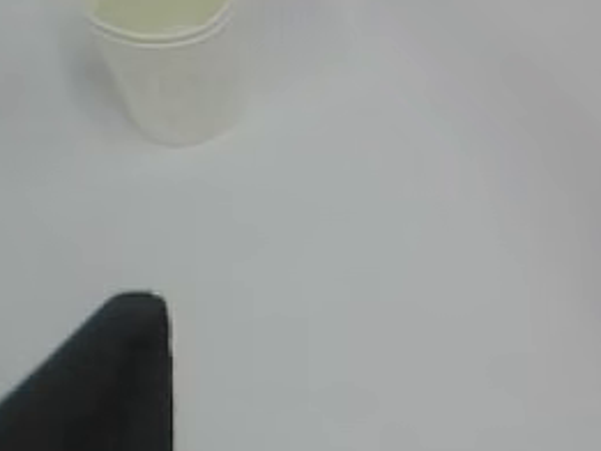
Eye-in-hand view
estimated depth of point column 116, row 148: 0.539 m
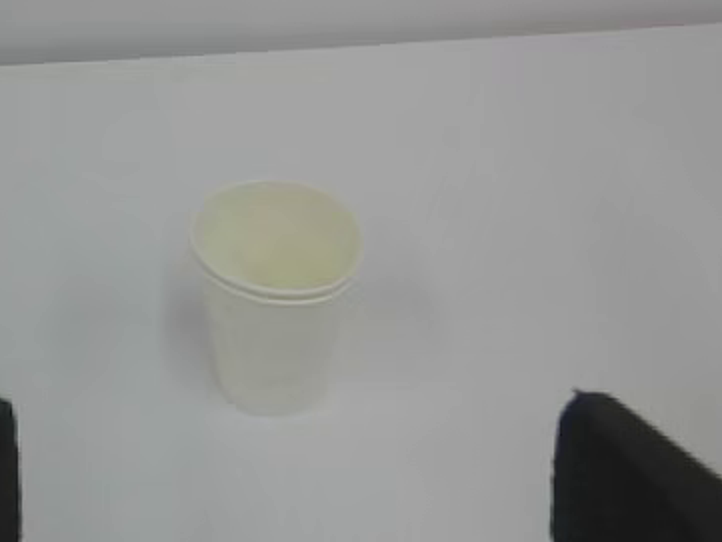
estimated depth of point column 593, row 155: 0.609 m
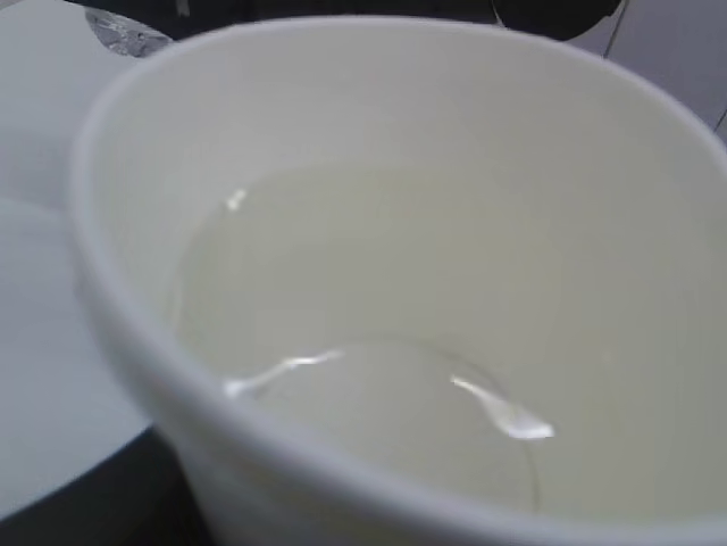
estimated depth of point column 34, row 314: 0.290 m
